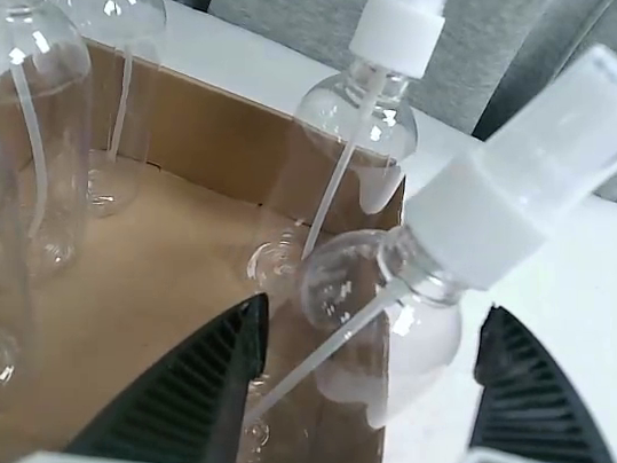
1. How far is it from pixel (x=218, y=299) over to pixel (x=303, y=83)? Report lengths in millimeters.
196 millimeters.
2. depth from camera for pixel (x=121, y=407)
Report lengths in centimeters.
9.0 centimeters.
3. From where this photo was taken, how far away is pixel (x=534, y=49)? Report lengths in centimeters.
34.7 centimeters.
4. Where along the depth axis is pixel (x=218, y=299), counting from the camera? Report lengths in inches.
8.8 inches.
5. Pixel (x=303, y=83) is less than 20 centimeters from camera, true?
No.
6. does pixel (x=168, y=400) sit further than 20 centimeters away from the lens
No.
